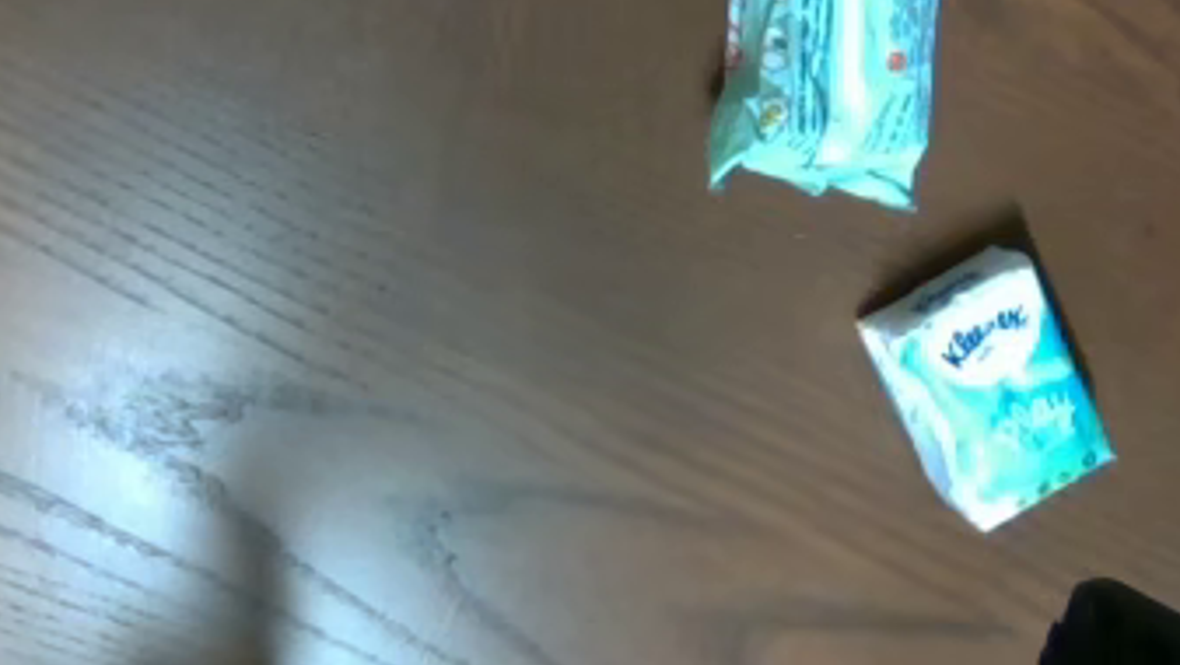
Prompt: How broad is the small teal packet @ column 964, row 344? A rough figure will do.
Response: Roughly 5 cm

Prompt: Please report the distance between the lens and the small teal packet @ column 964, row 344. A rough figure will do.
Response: Roughly 34 cm

